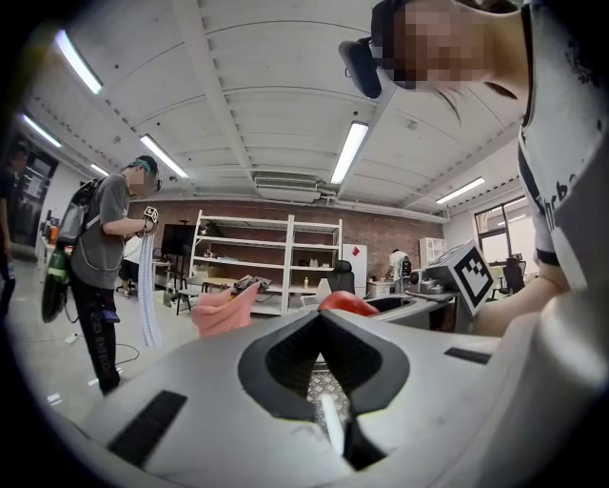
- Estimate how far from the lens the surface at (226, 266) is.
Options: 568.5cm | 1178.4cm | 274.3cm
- 274.3cm
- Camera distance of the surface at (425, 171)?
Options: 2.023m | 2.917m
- 2.023m
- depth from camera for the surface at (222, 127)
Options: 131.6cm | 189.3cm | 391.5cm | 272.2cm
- 131.6cm
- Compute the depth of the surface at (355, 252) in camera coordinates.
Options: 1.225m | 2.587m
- 2.587m
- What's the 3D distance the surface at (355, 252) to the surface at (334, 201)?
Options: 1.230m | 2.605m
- 1.230m
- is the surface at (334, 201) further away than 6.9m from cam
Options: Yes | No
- No
